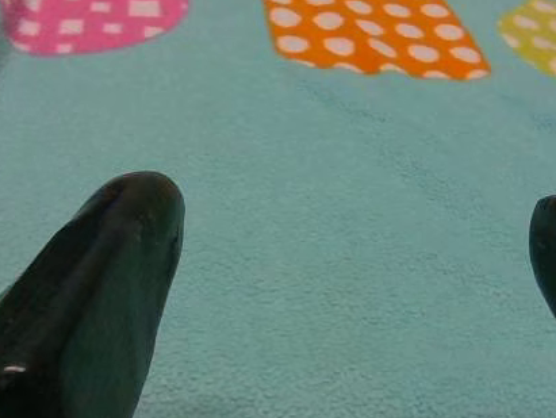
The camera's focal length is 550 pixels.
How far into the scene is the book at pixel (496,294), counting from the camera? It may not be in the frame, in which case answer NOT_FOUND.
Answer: NOT_FOUND
I want to know how far point (351,35) is from the camera.
Answer: 13.1 inches, roughly.
What's the camera's distance to point (486,25)?
Answer: Estimated at 14.5 inches.
Locate an orange dotted square and estimate the distance from the camera (inches). It may not be in the frame, in which case answer NOT_FOUND.
Answer: (369,16), 14.0 inches
